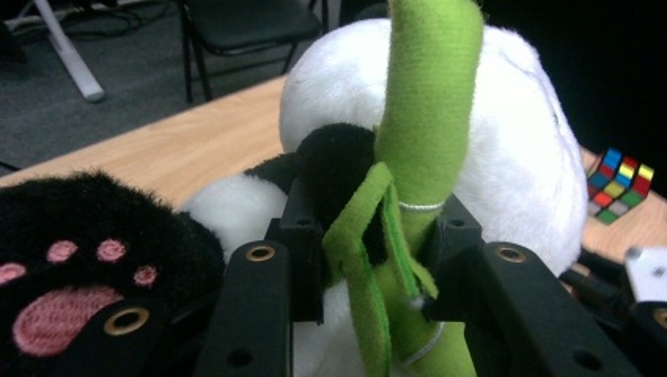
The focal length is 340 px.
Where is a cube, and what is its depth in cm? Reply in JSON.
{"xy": [619, 176], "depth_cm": 38.6}
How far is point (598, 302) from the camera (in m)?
0.249
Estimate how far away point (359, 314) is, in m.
0.080
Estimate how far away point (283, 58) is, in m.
1.616
